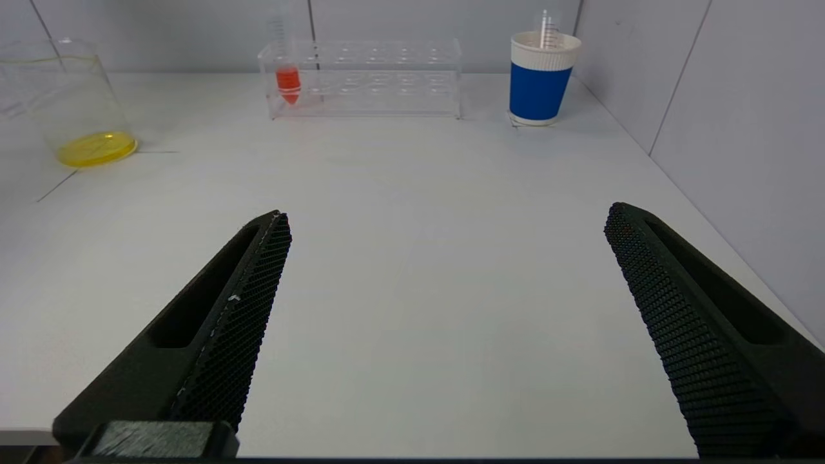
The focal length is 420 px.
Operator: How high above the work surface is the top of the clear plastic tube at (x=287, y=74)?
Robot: approximately 10.3 cm
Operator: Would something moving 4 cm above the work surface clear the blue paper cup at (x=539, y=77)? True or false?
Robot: false
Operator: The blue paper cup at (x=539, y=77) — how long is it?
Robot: approximately 8.8 cm
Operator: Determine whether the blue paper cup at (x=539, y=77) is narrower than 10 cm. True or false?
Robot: true
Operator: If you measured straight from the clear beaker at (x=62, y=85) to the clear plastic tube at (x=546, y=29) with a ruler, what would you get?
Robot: approximately 50.3 cm
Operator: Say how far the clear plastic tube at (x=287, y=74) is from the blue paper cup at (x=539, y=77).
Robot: approximately 29.3 cm
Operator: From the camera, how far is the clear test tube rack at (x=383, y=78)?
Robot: approximately 56.1 cm
